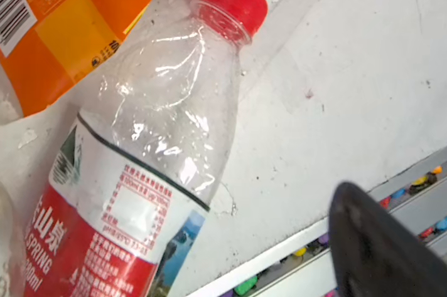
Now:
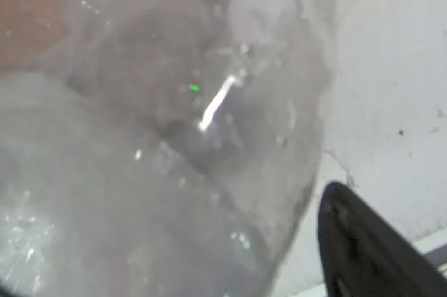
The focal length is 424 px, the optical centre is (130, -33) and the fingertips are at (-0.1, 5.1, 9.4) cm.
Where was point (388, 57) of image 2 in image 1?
[252, 133]
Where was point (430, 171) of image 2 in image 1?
[270, 204]
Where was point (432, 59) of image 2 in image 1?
[270, 137]
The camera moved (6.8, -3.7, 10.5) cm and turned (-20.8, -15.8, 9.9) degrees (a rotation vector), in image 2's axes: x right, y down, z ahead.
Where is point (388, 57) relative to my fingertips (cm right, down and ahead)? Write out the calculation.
In image 1: (252, 133)
Lens distortion: small, but non-square pixels can throw off triangulation
Depth by eye ≈ 10.9 cm
Right of the camera = (x − centre x) × depth / focal length = (388 − 130) × 10.9 / 424 = 6.6 cm
Down from the camera = (y − centre y) × depth / focal length = (57 − (-33)) × 10.9 / 424 = 2.3 cm
Offset = (right, down, depth) − fingertips = (6.6, 2.3, 10.9) − (-0.1, 5.1, 9.4) = (6.7, -2.8, 1.5) cm
Between the fingers? no
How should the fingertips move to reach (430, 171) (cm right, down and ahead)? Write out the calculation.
In image 1: (270, 204)
Lens distortion: small, but non-square pixels can throw off triangulation
Depth by eye ≈ 11.8 cm
Right of the camera ≈ 8.4 cm
Down from the camera ≈ 5.4 cm
Offset = (right, down, depth) − fingertips = (8.4, 5.4, 11.8) − (-0.1, 5.1, 9.4) = (8.5, 0.3, 2.4) cm
Between the fingers? no
